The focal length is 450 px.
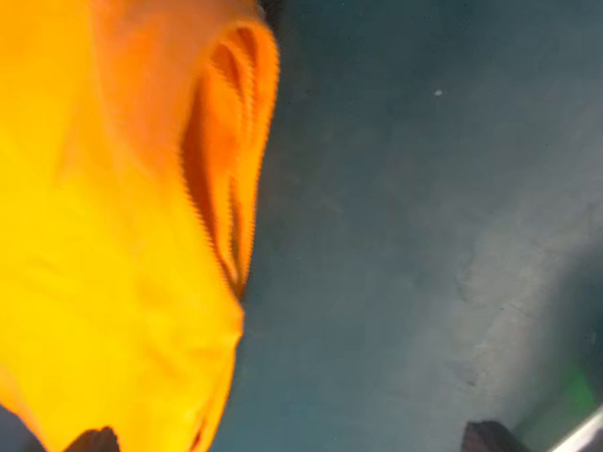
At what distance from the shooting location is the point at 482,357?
0.667 ft

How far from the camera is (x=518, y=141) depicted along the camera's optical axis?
6.44 inches

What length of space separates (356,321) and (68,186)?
14.3 cm

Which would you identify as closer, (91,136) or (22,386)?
(91,136)

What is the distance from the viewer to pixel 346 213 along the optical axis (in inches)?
7.75

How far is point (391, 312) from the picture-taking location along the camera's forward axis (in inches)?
8.27

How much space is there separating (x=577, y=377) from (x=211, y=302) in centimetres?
15.3

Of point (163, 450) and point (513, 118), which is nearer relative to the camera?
point (513, 118)

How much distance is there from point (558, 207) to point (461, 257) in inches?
1.52

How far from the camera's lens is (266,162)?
0.654 ft

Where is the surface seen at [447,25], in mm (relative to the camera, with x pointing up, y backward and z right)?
(64, -156, 49)

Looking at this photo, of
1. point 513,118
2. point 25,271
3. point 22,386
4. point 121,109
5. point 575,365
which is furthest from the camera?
point 22,386

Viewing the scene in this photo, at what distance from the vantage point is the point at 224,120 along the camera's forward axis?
0.142m

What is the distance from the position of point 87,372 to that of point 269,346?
11.1 centimetres

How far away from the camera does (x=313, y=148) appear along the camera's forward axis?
0.621 ft

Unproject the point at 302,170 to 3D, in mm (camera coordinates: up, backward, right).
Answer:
(23, -195, 0)

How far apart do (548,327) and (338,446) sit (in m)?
0.130

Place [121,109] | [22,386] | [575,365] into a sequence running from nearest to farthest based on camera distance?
[121,109] < [575,365] < [22,386]

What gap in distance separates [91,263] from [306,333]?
0.111 m

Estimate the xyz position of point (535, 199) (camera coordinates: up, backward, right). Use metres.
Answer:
(0.009, -0.170, 0.084)

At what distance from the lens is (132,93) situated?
12.2 centimetres

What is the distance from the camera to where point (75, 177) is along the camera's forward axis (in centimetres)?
19.2
